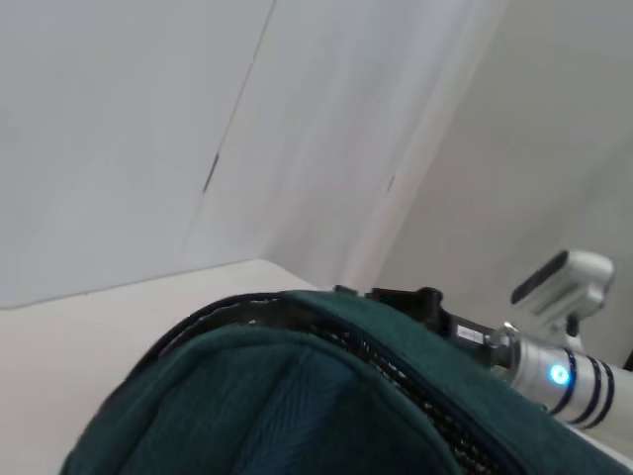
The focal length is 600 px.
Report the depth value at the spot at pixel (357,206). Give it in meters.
1.183m
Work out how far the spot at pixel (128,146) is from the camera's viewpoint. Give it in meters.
0.496m
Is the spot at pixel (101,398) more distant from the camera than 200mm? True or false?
true
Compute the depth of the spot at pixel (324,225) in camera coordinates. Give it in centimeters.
105.9cm
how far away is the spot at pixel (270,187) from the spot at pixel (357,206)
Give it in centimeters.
42.7cm
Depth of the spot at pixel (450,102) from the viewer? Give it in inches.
58.4in
